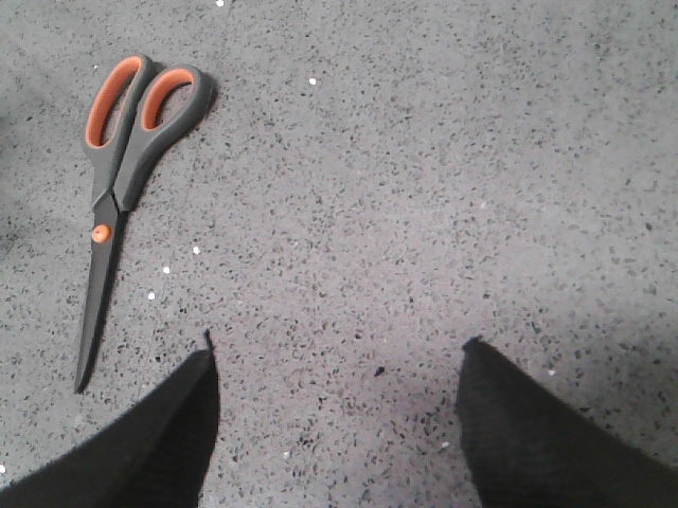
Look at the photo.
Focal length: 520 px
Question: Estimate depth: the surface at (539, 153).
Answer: Approx. 234 millimetres.

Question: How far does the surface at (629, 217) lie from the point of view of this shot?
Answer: Approx. 211 millimetres.

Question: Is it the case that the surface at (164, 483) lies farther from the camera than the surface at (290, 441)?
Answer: No.

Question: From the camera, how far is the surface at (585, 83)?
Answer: Approx. 242 millimetres.

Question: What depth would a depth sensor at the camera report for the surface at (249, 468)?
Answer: Approx. 214 millimetres.

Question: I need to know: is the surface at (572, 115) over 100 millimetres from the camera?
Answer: Yes.

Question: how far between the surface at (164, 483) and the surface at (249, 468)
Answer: Approx. 145 millimetres.

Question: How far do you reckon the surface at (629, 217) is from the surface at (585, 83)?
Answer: Approx. 71 millimetres.

